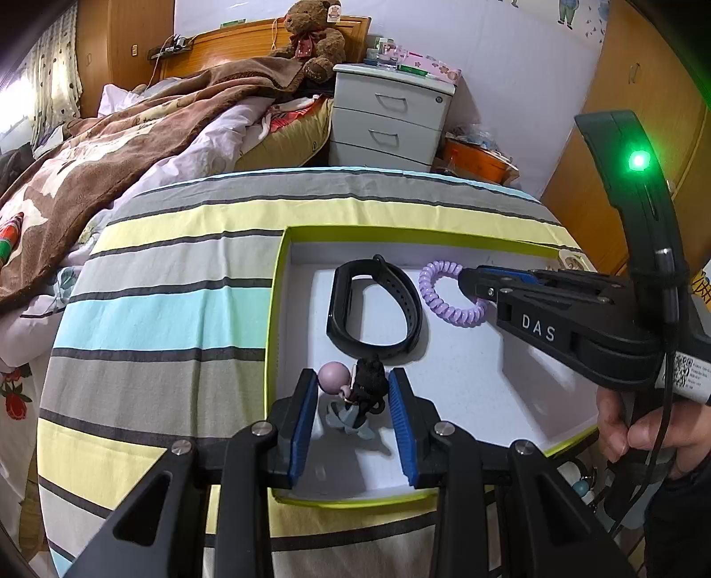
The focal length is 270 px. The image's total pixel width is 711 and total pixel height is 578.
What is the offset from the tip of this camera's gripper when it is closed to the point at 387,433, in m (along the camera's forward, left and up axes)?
(-0.006, -0.018, -0.029)

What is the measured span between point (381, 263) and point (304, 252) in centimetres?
5.0

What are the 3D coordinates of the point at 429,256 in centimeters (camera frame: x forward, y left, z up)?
(18.9, -5.6, 3.6)

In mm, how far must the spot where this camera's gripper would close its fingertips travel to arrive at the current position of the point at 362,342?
28

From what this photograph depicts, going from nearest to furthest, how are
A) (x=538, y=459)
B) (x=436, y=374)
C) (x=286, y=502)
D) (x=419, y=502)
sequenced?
(x=538, y=459) → (x=286, y=502) → (x=419, y=502) → (x=436, y=374)

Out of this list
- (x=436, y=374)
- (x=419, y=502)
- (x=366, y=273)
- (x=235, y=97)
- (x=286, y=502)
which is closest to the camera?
(x=286, y=502)

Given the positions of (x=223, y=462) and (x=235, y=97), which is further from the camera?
(x=235, y=97)

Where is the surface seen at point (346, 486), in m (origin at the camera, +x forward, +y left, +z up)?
(0.108, 0.002, -0.084)

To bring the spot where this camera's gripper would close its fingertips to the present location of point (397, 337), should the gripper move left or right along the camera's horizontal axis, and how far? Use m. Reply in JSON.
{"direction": "right", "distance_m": 0.027}

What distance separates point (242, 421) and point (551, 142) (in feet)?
5.003

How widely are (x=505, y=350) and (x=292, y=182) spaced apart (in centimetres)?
24.0

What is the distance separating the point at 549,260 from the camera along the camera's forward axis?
20.2 centimetres

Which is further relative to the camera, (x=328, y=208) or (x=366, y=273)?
(x=328, y=208)

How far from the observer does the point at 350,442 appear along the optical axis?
0.396 ft

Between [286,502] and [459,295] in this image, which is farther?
[459,295]

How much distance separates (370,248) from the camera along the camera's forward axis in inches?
7.03

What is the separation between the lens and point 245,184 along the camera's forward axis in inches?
9.51

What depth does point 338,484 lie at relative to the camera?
0.354 ft

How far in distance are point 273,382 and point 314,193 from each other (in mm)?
190

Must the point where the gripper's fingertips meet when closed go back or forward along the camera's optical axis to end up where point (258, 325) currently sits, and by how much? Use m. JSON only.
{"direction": "forward", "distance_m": 0.023}

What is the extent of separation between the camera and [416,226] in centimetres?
23.1

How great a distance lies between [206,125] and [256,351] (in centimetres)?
61.2

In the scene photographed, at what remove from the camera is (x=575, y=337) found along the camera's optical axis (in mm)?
74

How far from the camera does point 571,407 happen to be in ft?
0.460

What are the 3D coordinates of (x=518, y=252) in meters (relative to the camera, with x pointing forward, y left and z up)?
(0.194, -0.140, 0.045)

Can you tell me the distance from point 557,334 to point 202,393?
0.543ft

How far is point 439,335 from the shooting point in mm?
162
